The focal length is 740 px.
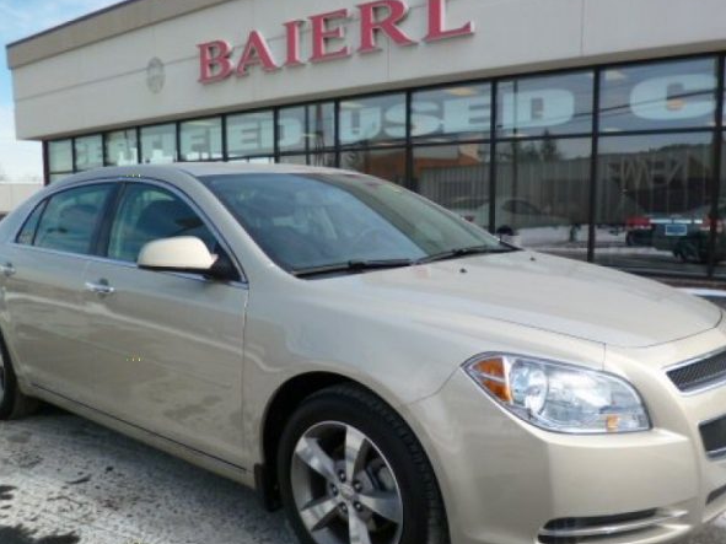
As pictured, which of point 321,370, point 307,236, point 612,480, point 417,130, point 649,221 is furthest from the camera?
point 417,130

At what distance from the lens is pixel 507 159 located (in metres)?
12.3

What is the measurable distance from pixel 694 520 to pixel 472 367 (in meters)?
0.87

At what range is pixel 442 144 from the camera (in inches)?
512

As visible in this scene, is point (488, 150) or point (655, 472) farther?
point (488, 150)

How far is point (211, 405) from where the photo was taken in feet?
10.1

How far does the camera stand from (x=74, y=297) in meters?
3.89

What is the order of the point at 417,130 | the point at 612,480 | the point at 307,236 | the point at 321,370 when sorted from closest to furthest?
the point at 612,480 → the point at 321,370 → the point at 307,236 → the point at 417,130

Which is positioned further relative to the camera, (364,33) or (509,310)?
(364,33)

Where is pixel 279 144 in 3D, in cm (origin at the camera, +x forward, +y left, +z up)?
(1534, 172, 263)

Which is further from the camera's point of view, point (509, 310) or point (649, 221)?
point (649, 221)

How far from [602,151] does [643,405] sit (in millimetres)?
9813

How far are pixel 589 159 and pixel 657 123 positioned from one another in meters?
1.11

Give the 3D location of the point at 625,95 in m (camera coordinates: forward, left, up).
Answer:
(11.07, -3.94, 2.64)

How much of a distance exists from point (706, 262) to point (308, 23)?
7.93 m

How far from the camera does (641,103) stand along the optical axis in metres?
11.0

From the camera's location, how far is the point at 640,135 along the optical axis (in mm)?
11079

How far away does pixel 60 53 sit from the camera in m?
19.8

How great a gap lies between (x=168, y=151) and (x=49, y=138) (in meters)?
5.76

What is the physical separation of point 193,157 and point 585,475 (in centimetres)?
1602

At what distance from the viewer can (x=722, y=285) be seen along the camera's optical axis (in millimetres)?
10404

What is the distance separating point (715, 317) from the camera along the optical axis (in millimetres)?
2970

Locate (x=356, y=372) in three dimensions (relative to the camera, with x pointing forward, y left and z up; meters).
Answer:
(2.54, 0.02, -0.35)
